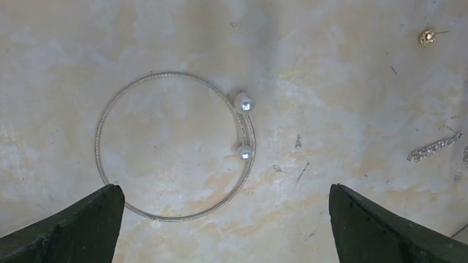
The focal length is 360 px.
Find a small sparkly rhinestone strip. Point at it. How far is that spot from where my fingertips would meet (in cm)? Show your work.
Where the fingertips would meet: pixel (224, 193), depth ≈ 14.9 cm
Small sparkly rhinestone strip: pixel (436, 146), depth ≈ 29.9 cm
Ahead = object depth - fingertip depth = 29.9 - 14.9 = 15.0 cm
Right of the fingertips ≈ 17.7 cm
Down from the fingertips ≈ -1.9 cm
Straight-line distance = √(ahead² + right² + down²) = √(15.0² + 17.7² + (-1.9)²) = 23.3 cm
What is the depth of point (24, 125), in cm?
23.3
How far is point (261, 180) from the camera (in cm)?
27.6
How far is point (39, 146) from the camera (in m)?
0.239
